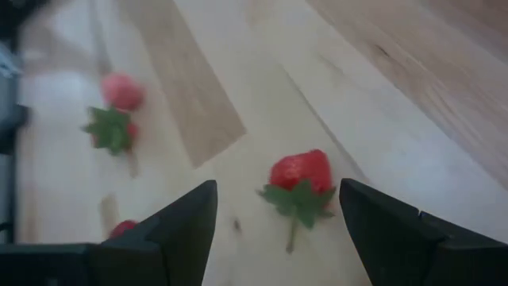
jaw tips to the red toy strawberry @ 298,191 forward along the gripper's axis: 7 mm
